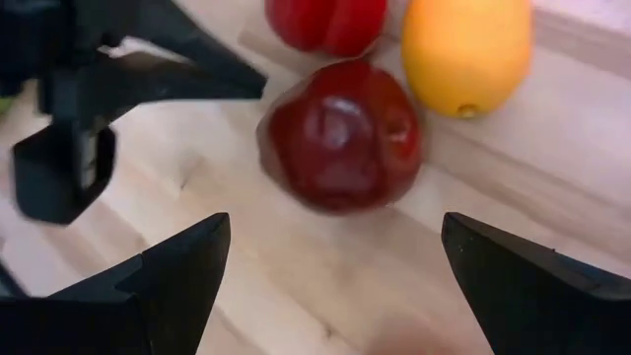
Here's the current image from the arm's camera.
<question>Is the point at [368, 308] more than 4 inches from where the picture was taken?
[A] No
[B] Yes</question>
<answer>[B]</answer>
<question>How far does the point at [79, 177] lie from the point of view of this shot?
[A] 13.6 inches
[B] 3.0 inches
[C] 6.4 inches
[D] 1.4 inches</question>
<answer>[C]</answer>
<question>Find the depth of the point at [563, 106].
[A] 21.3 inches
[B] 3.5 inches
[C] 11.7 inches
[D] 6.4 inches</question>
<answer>[D]</answer>
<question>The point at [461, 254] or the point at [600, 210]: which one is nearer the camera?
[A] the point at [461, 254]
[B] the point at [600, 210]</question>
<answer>[A]</answer>
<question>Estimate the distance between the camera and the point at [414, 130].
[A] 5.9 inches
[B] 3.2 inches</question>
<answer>[A]</answer>
